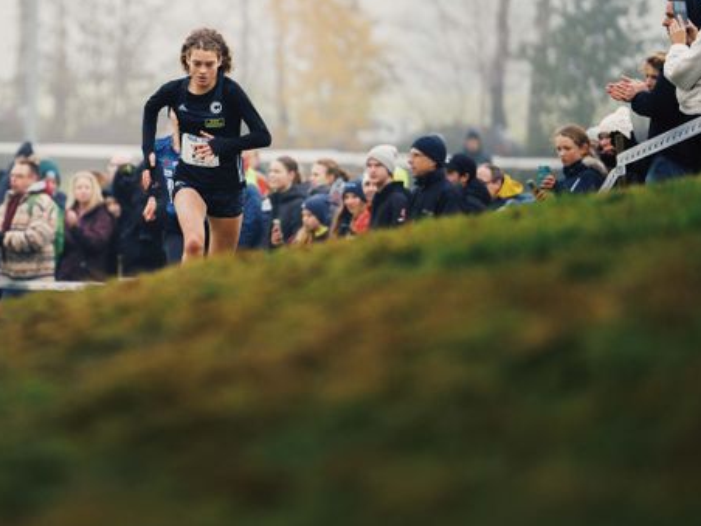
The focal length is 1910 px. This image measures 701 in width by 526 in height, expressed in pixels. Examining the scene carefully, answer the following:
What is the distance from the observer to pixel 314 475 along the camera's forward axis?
5.57 m

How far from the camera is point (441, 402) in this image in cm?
600

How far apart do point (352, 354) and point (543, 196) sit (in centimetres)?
666

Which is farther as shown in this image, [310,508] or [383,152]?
[383,152]

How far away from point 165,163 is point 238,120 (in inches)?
83.4

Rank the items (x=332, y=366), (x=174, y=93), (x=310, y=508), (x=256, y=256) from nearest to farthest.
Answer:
(x=310, y=508) < (x=332, y=366) < (x=256, y=256) < (x=174, y=93)

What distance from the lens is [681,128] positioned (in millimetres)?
12082

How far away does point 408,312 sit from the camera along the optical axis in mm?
7166

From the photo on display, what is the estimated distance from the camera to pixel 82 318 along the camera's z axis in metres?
8.69

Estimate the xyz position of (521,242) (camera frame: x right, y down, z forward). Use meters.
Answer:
(0.74, -0.09, 8.24)

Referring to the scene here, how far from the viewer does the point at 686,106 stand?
11959 millimetres

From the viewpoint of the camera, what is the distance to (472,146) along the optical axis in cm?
2410

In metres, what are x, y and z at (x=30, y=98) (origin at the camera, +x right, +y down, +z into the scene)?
(-5.79, -2.97, 34.50)

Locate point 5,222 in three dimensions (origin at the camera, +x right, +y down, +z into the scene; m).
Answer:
(-3.10, -0.36, 17.11)

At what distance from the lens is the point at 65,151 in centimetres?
2996

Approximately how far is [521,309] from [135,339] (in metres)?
1.81

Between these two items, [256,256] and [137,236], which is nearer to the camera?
[256,256]

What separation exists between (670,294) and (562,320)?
1.37 feet

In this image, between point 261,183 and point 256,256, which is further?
point 261,183

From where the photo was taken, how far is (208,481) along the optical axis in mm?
5650

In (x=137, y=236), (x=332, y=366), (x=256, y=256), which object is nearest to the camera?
(x=332, y=366)

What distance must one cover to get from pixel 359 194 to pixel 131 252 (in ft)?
9.24

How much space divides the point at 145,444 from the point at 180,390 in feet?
1.65
